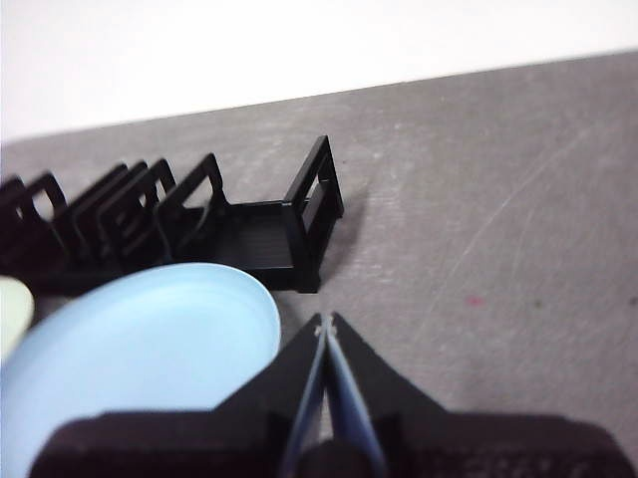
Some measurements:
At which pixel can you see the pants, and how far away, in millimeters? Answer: I can't tell, because I don't see any pants.
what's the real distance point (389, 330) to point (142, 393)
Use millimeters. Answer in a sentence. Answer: Taking depth into account, point (389, 330) and point (142, 393) are 165mm apart.
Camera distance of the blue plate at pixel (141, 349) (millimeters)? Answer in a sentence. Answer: The blue plate at pixel (141, 349) sits 329mm from the camera.
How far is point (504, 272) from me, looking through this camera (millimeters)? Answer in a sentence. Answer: Point (504, 272) is at a depth of 312mm.
